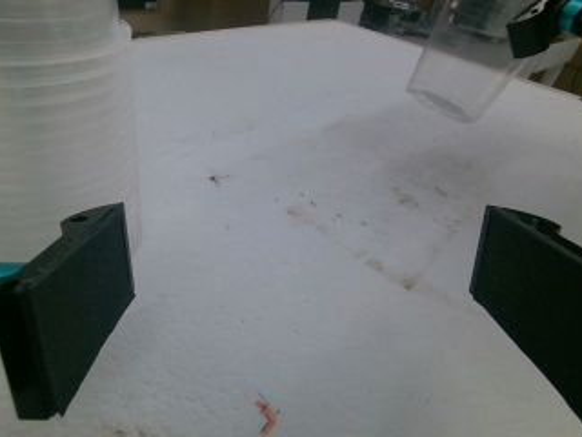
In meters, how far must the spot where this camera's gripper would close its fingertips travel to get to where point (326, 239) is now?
0.091

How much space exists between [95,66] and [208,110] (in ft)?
0.623

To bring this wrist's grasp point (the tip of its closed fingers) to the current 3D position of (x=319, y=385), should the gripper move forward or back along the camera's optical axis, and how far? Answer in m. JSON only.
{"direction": "forward", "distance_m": 0.026}

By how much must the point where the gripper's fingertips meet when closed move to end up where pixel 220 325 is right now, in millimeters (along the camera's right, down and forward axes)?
(-29, 34, 38)

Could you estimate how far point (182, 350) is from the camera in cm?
14.0

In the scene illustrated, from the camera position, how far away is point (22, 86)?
10.2 centimetres

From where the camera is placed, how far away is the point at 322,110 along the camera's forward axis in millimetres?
341

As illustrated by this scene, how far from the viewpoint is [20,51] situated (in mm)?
99

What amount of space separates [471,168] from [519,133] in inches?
4.63

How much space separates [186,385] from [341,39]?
21.32 inches

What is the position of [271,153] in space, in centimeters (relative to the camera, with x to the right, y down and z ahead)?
(-1.3, -4.3, 26.4)

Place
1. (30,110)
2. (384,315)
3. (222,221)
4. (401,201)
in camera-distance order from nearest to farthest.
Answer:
(30,110) → (384,315) → (222,221) → (401,201)

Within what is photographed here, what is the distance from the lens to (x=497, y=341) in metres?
0.172

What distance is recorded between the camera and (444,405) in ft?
0.472

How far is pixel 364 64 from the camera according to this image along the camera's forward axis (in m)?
0.475

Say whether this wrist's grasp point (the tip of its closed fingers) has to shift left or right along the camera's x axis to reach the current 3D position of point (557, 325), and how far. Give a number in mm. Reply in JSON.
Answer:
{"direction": "right", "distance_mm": 48}

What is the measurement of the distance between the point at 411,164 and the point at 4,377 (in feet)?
0.852

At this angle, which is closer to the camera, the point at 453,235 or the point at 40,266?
the point at 40,266

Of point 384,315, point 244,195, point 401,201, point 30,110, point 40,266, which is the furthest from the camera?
point 401,201

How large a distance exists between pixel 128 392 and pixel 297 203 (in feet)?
0.435

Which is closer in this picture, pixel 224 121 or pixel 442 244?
pixel 442 244

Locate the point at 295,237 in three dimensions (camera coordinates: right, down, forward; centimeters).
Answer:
(0.2, 1.0, 20.1)

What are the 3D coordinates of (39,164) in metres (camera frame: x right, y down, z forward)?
(-0.077, -0.016, 0.115)

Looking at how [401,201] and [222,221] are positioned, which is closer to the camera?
[222,221]

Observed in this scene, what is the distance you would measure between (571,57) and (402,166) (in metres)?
3.441

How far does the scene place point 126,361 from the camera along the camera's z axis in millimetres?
132

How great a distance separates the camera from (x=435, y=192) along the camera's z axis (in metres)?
0.263
